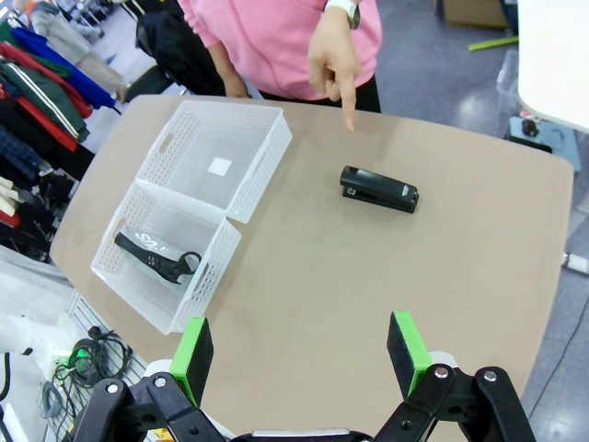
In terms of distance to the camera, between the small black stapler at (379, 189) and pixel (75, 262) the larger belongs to pixel (75, 262).
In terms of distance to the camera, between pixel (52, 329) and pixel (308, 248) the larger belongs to pixel (52, 329).
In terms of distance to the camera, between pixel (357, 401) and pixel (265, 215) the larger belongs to pixel (265, 215).
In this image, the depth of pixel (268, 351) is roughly 484 mm.
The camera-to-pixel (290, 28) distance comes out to 550 mm.
